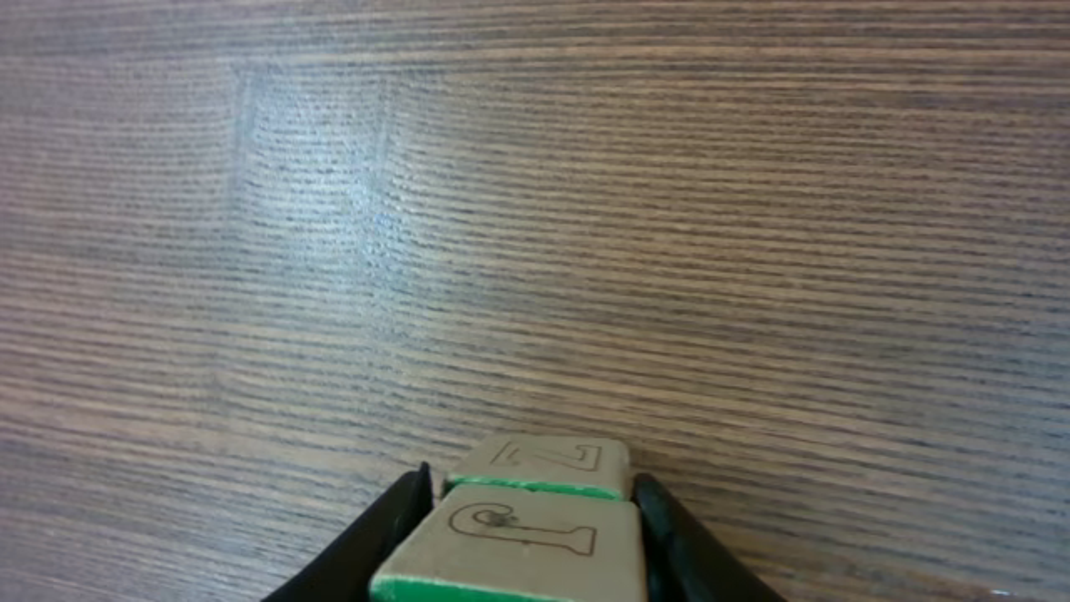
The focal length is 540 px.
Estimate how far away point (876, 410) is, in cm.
10.7
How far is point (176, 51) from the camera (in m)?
0.137
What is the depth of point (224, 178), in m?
0.134
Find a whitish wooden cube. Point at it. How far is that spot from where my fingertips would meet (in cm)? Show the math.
Where the fingertips would meet: at (528, 498), depth ~ 9.5 cm
Whitish wooden cube: at (510, 544), depth ~ 6.9 cm
Ahead = object depth - fingertip depth = 6.9 - 9.5 = -2.6 cm
Right of the fingertips ~ -0.2 cm
Down from the fingertips ~ -0.4 cm
Total distance = sqrt(ahead**2 + right**2 + down**2) = sqrt((-2.6)**2 + (-0.2)**2 + (-0.4)**2) = 2.6 cm
